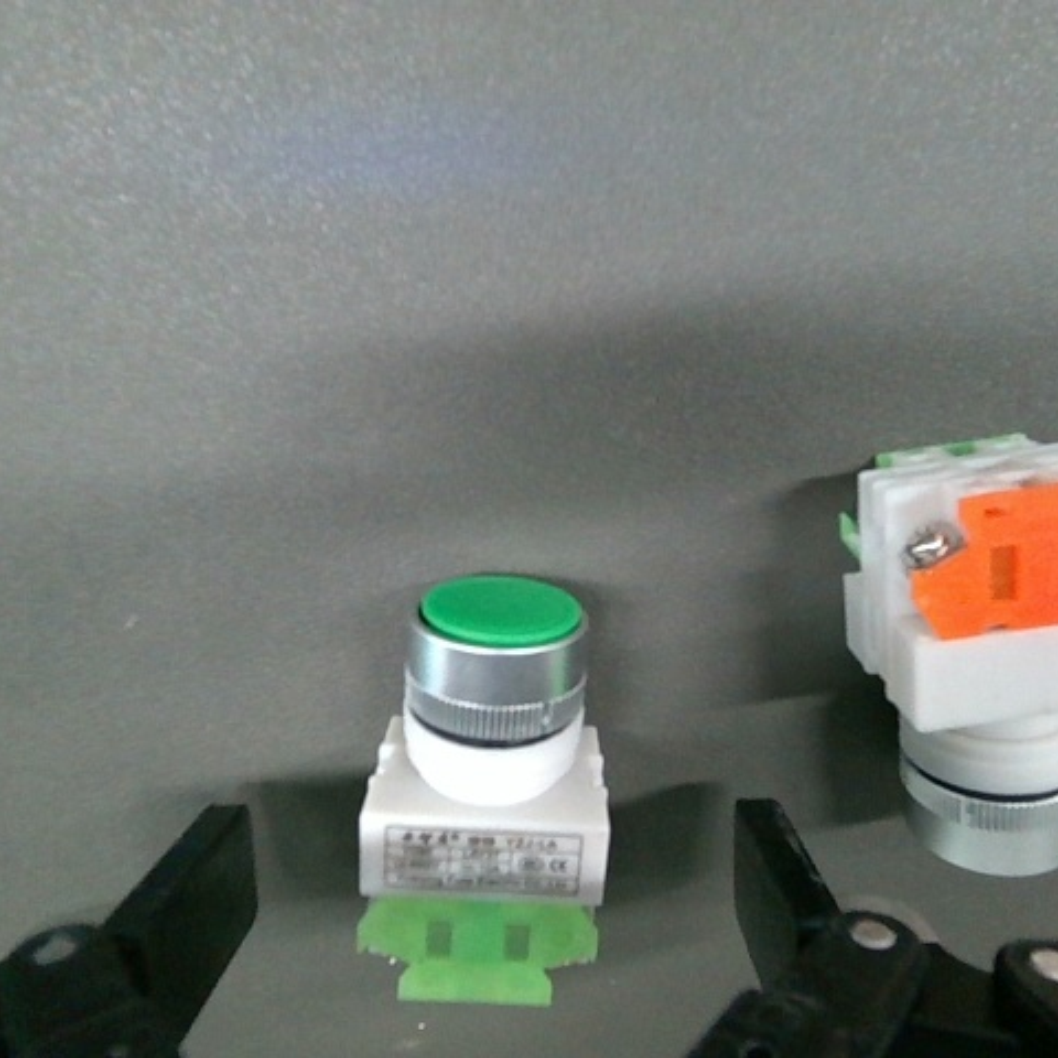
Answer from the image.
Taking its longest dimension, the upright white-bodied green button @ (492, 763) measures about 6.6 cm.
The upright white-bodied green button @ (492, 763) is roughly 3.6 cm across.
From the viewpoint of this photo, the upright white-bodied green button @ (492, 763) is 12.3 cm away.
